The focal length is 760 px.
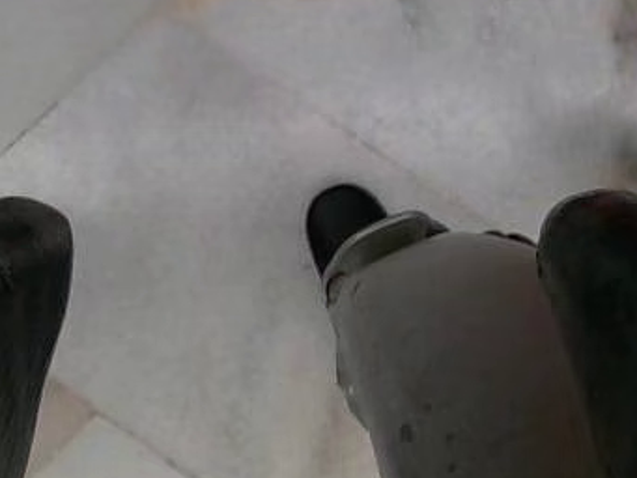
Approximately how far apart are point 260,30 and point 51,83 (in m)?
0.178

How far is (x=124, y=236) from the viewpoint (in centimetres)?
61.7

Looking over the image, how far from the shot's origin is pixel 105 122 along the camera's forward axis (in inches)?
23.92

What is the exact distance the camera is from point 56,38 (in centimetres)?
59.9

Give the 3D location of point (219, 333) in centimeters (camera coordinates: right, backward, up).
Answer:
(-8.1, -62.4, -7.7)

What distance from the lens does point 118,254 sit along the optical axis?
2.029 feet

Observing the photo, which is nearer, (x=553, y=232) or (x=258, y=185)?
(x=553, y=232)

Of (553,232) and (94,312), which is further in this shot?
(94,312)

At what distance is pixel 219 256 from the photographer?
61.8 centimetres

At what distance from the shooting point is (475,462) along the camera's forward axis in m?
0.119

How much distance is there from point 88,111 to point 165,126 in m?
0.065

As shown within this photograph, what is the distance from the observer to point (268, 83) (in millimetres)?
605

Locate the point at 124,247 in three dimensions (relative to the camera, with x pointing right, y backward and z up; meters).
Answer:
(-0.159, -0.618, -0.007)

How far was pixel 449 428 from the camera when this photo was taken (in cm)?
12.9

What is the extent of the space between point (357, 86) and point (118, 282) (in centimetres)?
25.2

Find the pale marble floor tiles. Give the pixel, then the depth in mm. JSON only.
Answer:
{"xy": [213, 77], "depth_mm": 604}

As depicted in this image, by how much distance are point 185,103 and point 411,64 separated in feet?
0.604
